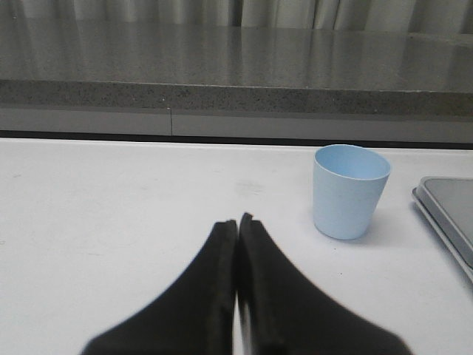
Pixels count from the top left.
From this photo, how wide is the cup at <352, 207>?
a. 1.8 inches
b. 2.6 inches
b
